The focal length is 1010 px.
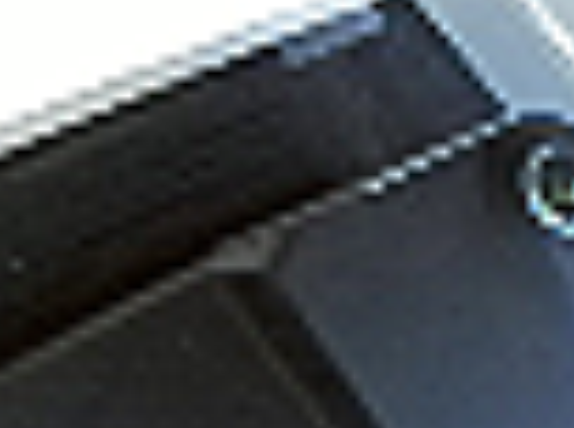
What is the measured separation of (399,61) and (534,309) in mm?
409

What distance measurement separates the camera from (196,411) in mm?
527

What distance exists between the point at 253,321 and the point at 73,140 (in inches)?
11.95

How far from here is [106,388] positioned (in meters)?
0.527

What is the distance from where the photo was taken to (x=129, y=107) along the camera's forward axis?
81.8cm

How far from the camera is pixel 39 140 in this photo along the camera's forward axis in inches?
30.99

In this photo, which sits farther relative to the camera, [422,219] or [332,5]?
[332,5]

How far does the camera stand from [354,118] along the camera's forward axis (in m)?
0.880

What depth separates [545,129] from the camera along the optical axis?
1.967 ft

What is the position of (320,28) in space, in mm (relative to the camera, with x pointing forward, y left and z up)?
(896, -32, 160)

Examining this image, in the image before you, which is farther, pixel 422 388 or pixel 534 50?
pixel 534 50

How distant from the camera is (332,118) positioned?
87.2 centimetres

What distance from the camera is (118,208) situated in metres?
0.791

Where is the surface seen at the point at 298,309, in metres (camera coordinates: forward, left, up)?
(0.519, -0.007, -0.049)

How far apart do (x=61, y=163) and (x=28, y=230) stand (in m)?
0.057

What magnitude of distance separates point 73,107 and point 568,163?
39.0cm

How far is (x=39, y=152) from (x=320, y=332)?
0.346 metres

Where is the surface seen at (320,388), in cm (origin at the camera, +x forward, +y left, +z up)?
(52.5, -1.8, -9.0)

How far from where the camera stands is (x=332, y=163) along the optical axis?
860 millimetres

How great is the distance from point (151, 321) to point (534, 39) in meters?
0.412
